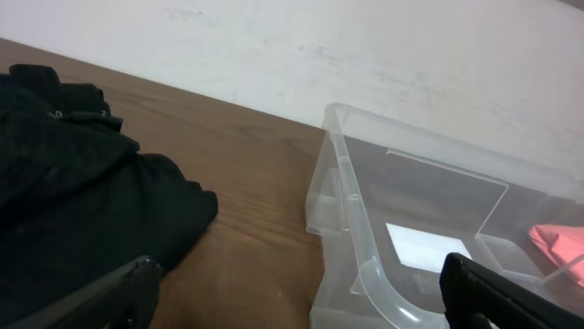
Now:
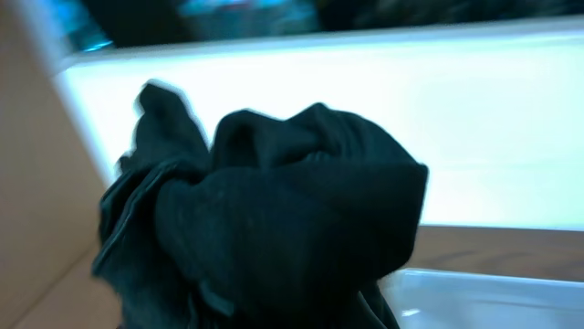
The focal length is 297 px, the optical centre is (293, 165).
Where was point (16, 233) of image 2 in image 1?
out of view
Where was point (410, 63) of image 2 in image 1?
out of view
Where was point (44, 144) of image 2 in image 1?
out of view
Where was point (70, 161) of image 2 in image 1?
out of view
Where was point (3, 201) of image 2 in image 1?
out of view
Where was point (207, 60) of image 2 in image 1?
out of view
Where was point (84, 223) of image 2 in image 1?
out of view
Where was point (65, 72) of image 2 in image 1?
out of view
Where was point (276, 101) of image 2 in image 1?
out of view
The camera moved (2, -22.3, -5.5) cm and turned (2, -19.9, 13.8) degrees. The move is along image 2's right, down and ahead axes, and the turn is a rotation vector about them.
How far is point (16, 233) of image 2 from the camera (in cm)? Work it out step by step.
Match in image 1: out of view, so can't triangulate
Depth by eye ≈ 53.5 cm
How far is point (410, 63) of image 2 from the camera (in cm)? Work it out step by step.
Match in image 1: out of view, so can't triangulate
Depth by eye ≈ 47.4 cm
